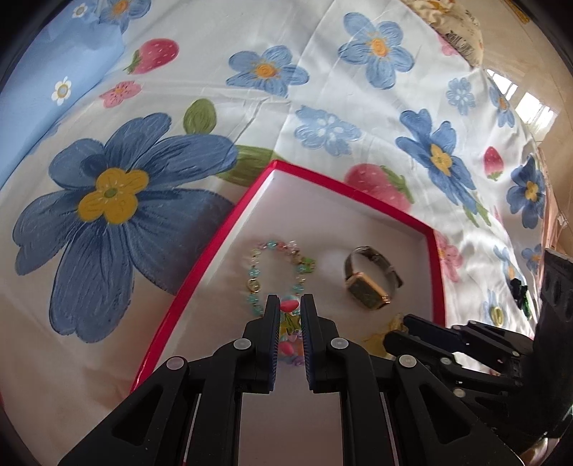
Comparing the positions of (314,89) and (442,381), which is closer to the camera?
(442,381)

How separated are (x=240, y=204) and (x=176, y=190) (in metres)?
0.068

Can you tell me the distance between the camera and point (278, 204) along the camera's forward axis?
0.227 meters

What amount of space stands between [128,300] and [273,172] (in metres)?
0.196

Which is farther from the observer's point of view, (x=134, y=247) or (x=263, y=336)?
(x=134, y=247)

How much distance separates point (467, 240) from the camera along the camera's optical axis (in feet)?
0.943

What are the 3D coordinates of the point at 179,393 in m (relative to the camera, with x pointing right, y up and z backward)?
(-0.036, -0.048, -0.053)

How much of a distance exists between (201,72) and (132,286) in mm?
366

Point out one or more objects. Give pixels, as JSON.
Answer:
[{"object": "chunky multicoloured bead bracelet", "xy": [288, 322]}]

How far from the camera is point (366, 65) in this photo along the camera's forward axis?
30.1cm

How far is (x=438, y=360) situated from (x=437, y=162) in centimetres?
47.5

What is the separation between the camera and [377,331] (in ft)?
0.560

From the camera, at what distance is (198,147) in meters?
0.226

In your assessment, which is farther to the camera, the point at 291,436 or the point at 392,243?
the point at 392,243

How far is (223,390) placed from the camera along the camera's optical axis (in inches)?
2.21

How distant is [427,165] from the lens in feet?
1.248

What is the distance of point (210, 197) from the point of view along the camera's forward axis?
0.195m

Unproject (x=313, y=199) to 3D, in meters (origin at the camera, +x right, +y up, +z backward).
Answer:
(0.026, 0.051, -0.240)
